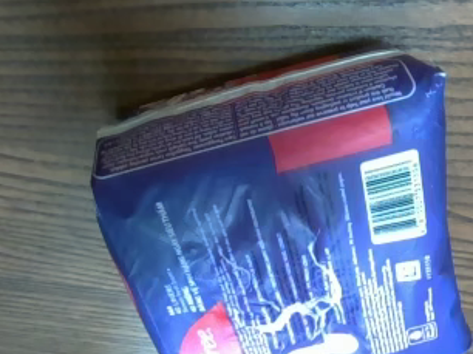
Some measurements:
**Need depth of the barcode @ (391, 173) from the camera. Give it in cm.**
Around 16.0 cm.

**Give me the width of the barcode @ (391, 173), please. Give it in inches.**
Around 0.8 in across.

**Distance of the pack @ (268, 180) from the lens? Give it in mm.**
Maybe 160 mm.

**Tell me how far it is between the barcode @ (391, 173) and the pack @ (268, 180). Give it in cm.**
They're about 3.9 cm apart.

